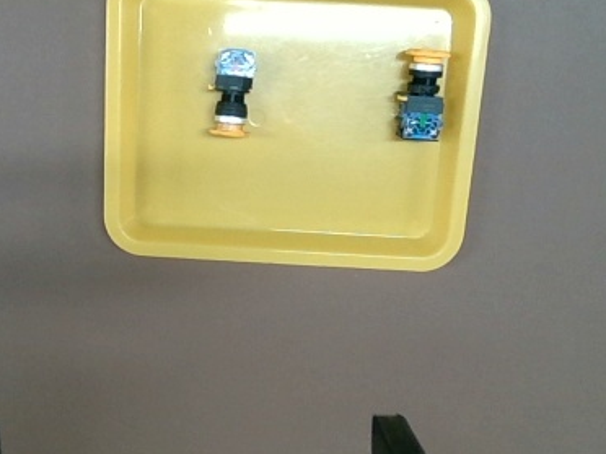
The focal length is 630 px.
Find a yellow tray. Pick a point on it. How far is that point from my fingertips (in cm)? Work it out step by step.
Where the fingertips would meet: at (186, 428), depth: about 16.4 cm
Yellow tray: at (324, 189), depth: about 60.1 cm
Forward = object depth - fingertip depth = 60.1 - 16.4 = 43.7 cm
Right of the fingertips: about 10.3 cm
Down from the fingertips: about -6.9 cm
Distance = sqrt(forward^2 + right^2 + down^2) = sqrt(43.7^2 + 10.3^2 + (-6.9)^2) = 45.4 cm
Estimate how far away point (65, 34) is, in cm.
58.1
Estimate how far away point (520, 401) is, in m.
0.632
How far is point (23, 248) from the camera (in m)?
0.621
